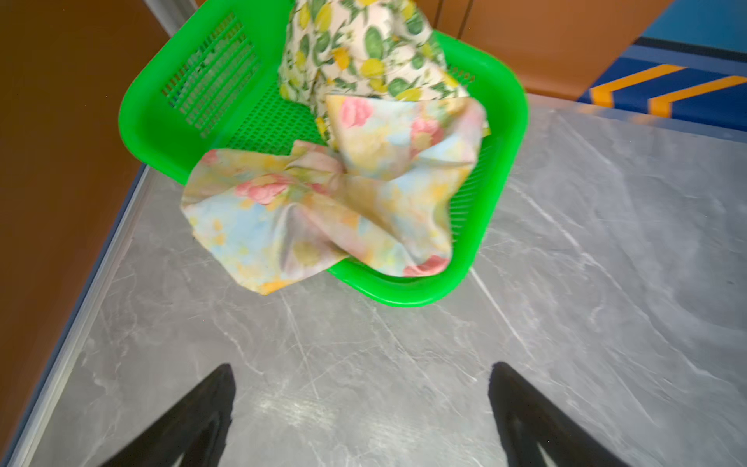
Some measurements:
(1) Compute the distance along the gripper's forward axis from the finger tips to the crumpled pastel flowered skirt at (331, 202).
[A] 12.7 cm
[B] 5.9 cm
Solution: [A] 12.7 cm
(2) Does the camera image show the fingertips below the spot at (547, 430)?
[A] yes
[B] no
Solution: [B] no
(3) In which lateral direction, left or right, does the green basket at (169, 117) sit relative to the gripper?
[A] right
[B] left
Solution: [B] left
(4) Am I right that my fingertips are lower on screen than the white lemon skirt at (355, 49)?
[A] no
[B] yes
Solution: [B] yes
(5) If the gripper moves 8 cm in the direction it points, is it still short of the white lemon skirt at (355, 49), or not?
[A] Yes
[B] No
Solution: [A] Yes
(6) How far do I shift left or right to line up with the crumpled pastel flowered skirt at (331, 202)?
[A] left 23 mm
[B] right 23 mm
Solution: [A] left 23 mm
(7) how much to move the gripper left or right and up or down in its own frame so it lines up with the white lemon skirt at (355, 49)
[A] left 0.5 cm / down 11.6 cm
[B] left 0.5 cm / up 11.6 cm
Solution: [B] left 0.5 cm / up 11.6 cm
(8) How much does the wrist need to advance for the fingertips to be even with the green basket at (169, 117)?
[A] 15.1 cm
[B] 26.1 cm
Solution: [B] 26.1 cm
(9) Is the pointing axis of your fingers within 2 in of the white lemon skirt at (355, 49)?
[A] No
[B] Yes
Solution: [A] No
